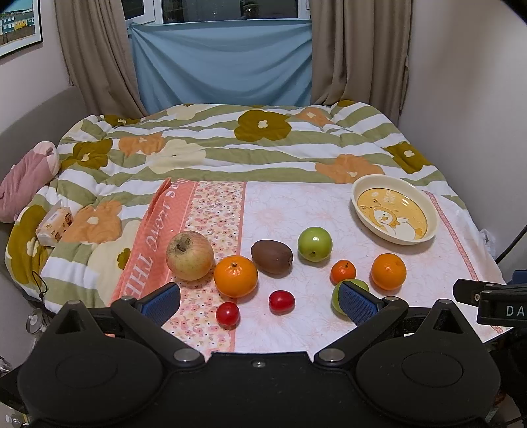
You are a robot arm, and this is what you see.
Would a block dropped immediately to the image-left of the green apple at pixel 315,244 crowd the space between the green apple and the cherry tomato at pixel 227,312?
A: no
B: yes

B

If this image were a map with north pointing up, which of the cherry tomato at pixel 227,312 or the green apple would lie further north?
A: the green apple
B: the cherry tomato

A

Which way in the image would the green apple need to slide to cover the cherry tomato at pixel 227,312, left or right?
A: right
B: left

B

